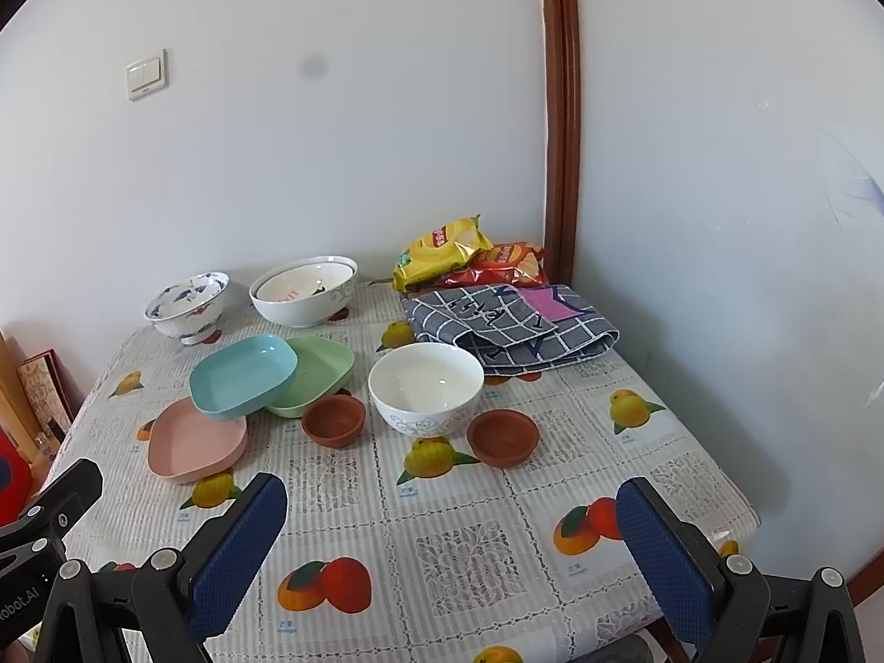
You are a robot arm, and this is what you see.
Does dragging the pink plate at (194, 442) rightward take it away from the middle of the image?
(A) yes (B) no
B

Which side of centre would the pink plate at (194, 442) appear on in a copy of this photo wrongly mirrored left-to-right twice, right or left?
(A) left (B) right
A

